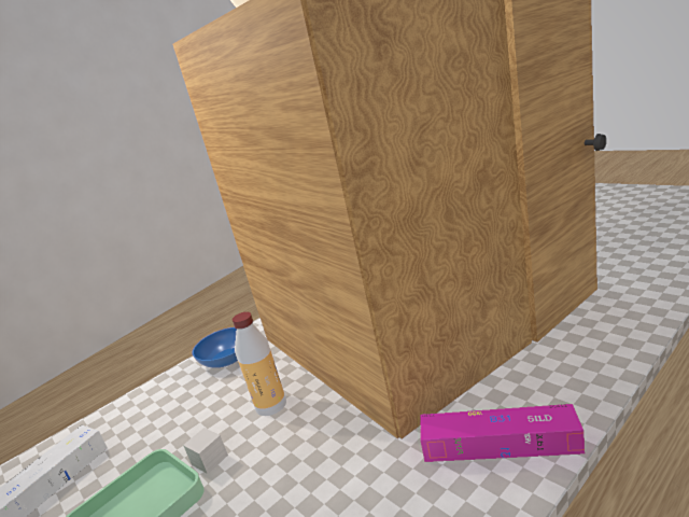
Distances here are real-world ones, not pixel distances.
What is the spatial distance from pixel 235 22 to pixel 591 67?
1.812ft

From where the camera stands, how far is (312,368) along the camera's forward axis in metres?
0.854

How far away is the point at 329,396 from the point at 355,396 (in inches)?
2.73

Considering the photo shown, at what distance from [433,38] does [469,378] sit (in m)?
0.479

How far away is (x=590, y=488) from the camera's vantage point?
57.11 inches

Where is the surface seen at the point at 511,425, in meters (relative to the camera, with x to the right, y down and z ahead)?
(0.209, 0.209, 0.605)

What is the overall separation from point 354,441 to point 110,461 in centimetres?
39.5

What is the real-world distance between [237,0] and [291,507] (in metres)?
0.725

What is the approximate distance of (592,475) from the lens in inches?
58.61

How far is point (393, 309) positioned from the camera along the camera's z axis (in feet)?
2.031

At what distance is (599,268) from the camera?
0.993 m

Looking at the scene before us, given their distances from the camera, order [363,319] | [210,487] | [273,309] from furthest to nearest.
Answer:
[273,309] > [210,487] > [363,319]

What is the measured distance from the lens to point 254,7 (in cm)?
54.8

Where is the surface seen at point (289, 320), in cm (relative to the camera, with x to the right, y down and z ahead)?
(-9.8, 10.9, 85.8)

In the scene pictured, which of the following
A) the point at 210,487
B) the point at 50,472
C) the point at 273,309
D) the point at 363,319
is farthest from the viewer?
the point at 273,309

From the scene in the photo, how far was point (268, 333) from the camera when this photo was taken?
0.989m

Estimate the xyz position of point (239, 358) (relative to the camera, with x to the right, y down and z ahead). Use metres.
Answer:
(-0.163, 0.154, 0.752)

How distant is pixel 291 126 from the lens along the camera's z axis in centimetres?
58.5

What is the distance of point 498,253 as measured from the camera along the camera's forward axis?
2.355 feet

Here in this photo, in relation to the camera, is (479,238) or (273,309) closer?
(479,238)

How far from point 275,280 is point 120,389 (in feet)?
6.925

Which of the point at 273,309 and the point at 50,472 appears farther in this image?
the point at 273,309

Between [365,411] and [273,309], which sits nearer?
[365,411]
